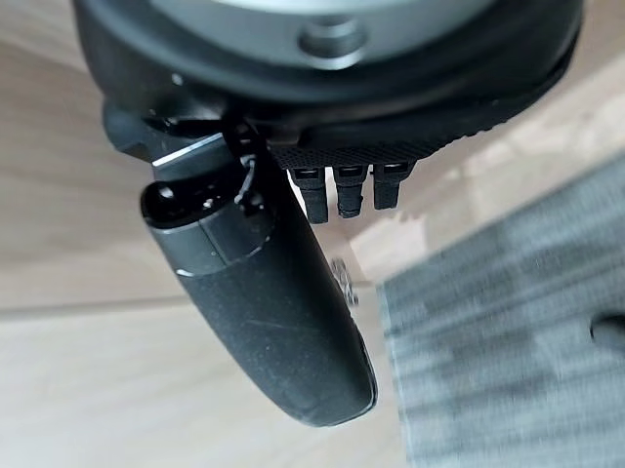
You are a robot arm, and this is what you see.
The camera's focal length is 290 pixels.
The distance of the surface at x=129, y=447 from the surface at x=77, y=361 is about 9.5 centimeters.
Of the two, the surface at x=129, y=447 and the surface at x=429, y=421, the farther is the surface at x=429, y=421.
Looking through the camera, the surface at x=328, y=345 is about 8.2 centimeters away.
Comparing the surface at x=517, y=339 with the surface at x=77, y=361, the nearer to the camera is the surface at x=77, y=361.
